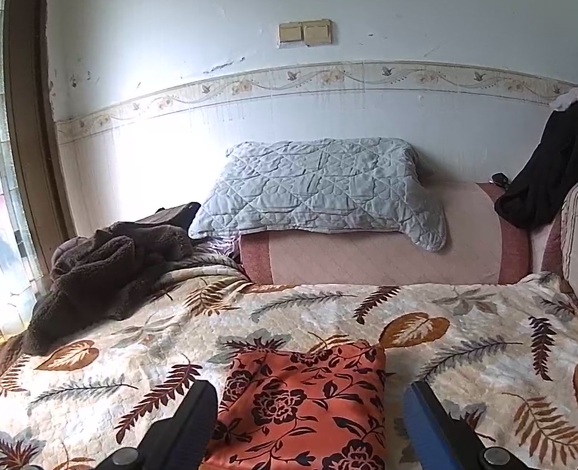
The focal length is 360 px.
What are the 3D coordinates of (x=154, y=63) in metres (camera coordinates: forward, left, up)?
(1.164, 0.501, 0.658)

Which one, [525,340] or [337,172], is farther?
[337,172]

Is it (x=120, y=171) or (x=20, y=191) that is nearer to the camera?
(x=20, y=191)

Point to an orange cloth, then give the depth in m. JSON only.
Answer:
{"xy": [309, 417], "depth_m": 0.416}

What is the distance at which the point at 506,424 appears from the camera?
398 mm

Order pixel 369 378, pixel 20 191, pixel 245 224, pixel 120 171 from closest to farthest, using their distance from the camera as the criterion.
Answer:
pixel 369 378 < pixel 245 224 < pixel 20 191 < pixel 120 171

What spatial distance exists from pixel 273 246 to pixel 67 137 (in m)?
1.089

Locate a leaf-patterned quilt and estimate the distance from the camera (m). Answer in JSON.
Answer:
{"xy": [504, 345], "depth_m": 0.583}

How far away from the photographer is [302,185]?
0.891 metres

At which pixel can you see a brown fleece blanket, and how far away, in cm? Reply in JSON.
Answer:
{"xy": [109, 269], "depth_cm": 82.3}

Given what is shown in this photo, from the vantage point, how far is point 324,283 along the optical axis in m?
0.941

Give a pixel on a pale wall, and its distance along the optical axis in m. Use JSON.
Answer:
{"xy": [196, 25], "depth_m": 1.091}

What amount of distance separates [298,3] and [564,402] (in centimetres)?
127.4

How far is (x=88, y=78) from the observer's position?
1222mm

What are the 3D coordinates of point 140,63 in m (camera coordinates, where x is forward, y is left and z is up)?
(1.171, 0.564, 0.673)

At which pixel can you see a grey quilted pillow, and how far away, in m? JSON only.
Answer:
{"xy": [318, 193], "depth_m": 0.862}

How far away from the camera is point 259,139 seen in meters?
1.185

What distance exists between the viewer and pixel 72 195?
53.27 inches

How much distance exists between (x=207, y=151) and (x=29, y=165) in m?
0.735

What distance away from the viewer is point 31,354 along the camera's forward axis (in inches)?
25.57

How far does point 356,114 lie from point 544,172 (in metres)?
0.598

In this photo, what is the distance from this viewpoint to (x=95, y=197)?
1.393m
